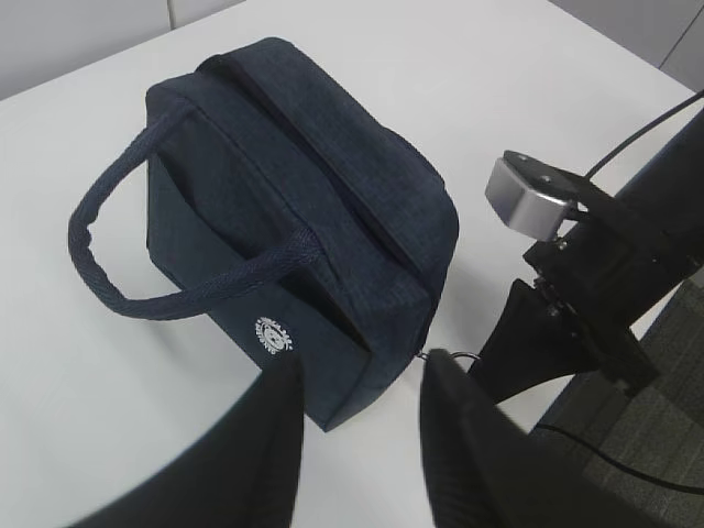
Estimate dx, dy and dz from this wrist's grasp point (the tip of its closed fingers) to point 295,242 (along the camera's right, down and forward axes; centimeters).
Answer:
(-3.3, -3.7, 16.8)

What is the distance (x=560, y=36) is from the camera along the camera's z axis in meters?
0.723

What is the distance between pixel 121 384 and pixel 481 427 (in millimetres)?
385

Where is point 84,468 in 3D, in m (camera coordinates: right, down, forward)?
(-0.184, 0.153, 0.375)

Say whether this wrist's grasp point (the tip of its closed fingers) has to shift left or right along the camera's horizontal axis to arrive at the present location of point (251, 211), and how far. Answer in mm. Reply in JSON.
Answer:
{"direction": "left", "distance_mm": 63}

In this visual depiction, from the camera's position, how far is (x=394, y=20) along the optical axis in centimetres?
69.8

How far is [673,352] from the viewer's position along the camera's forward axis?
125.7cm

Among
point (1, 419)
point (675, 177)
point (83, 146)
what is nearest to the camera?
point (675, 177)

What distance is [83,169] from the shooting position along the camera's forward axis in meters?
0.511

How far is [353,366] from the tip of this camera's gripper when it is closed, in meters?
0.209

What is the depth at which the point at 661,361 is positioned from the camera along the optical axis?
1.240 meters

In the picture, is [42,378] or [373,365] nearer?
[373,365]

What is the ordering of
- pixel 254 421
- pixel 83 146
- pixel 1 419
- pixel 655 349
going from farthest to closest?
pixel 655 349, pixel 83 146, pixel 1 419, pixel 254 421

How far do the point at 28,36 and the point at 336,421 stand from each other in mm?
463

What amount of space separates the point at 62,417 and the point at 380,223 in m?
0.274

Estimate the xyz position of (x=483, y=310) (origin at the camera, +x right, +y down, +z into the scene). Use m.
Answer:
(0.117, 0.058, 0.483)

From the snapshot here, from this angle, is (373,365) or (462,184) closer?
(373,365)

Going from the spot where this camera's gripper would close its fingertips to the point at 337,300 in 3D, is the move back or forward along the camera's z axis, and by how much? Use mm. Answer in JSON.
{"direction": "forward", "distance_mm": 177}

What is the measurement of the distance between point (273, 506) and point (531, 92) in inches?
25.67

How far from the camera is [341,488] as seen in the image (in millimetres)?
388

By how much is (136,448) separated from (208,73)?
10.40 inches

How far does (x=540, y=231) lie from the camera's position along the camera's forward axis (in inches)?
11.85

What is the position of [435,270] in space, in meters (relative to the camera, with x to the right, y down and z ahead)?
(0.048, 0.014, 0.315)

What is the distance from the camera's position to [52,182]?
50.0 centimetres

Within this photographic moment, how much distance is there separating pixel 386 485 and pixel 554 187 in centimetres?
24.2

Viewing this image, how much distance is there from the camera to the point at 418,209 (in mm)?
324

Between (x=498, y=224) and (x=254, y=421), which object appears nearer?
(x=254, y=421)
